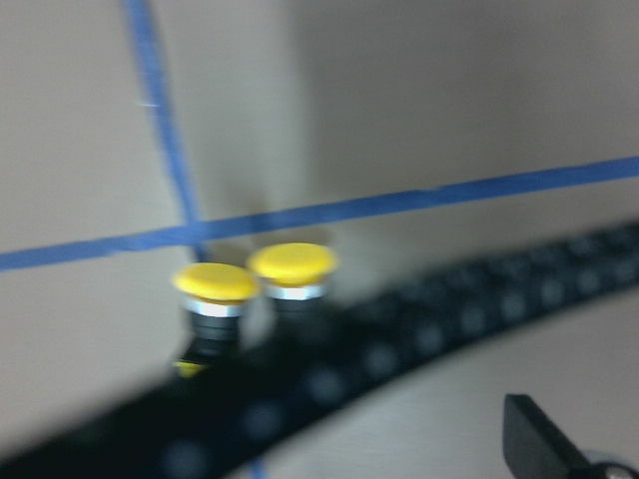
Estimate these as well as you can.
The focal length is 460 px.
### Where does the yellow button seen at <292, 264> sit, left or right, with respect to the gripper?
Left.

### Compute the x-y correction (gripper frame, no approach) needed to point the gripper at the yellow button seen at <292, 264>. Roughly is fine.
Left: 3 cm, up: 4 cm.

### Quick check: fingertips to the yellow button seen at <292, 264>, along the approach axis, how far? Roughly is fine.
About 8 cm.

